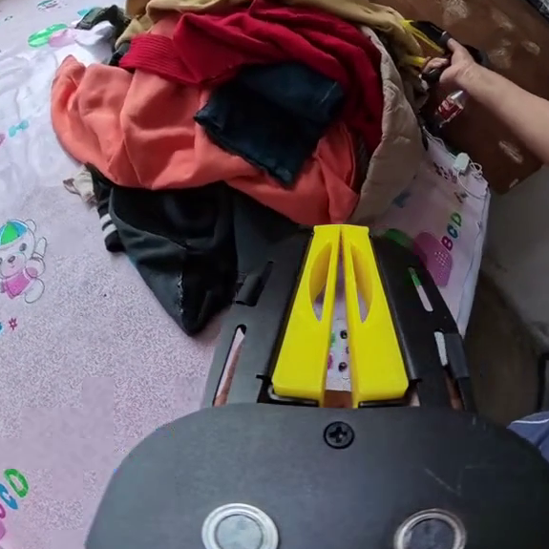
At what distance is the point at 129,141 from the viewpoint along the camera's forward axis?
0.29 metres

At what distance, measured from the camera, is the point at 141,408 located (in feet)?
0.91

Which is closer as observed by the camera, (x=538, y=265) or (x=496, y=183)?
(x=496, y=183)

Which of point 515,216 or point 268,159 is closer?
point 268,159

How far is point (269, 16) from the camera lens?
9.40 inches

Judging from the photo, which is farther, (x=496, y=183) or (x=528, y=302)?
(x=528, y=302)

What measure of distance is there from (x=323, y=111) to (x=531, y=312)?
7.671 feet

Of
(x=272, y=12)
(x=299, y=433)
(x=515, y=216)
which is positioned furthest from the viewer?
(x=515, y=216)

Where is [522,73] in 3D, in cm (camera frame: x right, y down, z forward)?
(73.6, -59.8, 42.0)

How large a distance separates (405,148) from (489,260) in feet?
5.68

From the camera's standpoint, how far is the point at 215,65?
0.867ft

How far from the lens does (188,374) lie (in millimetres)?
308

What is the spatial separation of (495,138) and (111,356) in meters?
1.14

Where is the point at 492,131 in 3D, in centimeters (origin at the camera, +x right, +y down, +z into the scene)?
(72.6, -47.2, 61.8)

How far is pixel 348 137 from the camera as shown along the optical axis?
1.112ft

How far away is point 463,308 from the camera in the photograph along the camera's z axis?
461mm

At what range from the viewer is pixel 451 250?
520mm

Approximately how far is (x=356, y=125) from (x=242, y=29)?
20.5 centimetres

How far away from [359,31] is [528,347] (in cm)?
262.8

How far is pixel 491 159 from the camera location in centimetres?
68.6

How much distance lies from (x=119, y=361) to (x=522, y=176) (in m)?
1.19

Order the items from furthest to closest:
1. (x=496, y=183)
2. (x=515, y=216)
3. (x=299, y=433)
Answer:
(x=515, y=216), (x=496, y=183), (x=299, y=433)

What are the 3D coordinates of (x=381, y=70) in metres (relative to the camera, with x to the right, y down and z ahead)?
(0.135, -0.276, 0.275)
